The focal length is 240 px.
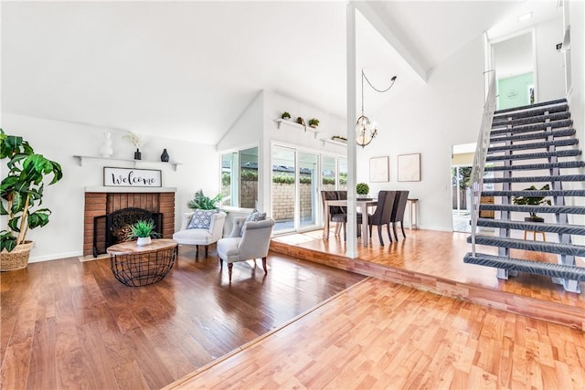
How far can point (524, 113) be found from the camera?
4344mm

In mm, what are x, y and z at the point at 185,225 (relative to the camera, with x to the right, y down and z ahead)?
(-2046, 575, 4652)

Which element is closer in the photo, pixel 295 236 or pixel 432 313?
pixel 432 313

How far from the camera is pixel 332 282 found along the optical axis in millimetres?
3062

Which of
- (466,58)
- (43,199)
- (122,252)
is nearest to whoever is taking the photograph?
(122,252)

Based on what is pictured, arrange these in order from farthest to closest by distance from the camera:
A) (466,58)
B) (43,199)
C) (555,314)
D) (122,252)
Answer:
(466,58), (43,199), (122,252), (555,314)

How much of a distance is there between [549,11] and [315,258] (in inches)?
260

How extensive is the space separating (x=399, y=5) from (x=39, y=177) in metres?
6.25

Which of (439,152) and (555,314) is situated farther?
(439,152)

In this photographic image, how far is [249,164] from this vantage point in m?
5.39

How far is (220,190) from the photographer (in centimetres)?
616

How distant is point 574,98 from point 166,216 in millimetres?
7211

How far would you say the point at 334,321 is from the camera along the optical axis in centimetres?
213

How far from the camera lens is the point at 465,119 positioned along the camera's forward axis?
546cm

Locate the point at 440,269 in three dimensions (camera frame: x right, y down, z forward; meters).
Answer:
(1.79, 0.91, 2.95)

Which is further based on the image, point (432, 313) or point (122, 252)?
point (122, 252)

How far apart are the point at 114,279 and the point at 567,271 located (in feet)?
16.1

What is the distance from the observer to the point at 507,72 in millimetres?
6234

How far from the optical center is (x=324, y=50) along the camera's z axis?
440cm

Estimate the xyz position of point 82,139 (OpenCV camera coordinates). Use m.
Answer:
(-3.79, -1.01, 4.41)

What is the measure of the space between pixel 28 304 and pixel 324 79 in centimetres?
557

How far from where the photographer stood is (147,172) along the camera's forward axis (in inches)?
199

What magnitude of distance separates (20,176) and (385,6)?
617 centimetres
